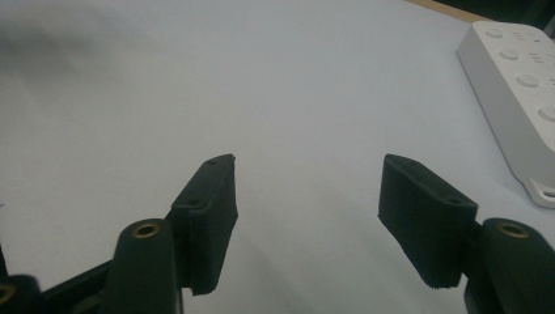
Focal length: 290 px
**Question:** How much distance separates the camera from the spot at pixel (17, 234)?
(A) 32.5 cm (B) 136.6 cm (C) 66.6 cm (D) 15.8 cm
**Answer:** D

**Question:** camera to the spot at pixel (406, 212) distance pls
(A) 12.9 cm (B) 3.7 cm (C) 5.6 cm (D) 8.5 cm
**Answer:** D

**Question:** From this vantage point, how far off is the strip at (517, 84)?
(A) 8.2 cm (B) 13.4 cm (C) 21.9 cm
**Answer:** C

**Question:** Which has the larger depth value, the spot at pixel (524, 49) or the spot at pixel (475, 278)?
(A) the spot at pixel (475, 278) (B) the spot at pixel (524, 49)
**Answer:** B

